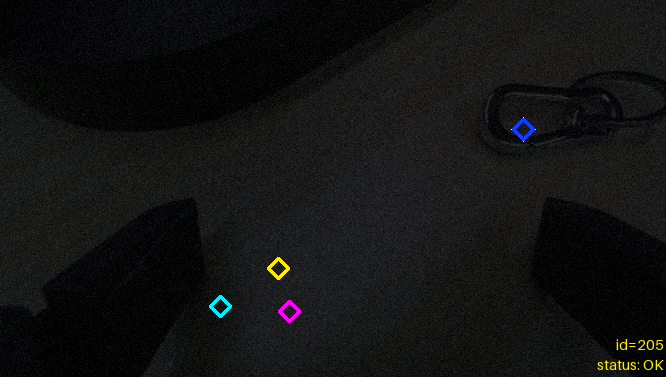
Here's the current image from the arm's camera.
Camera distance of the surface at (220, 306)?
93 mm
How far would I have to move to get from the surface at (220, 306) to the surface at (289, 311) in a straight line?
19 mm
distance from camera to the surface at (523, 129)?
120 mm
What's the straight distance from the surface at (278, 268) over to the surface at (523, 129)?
96 mm
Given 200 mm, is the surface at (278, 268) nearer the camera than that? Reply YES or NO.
YES
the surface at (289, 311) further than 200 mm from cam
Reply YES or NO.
NO
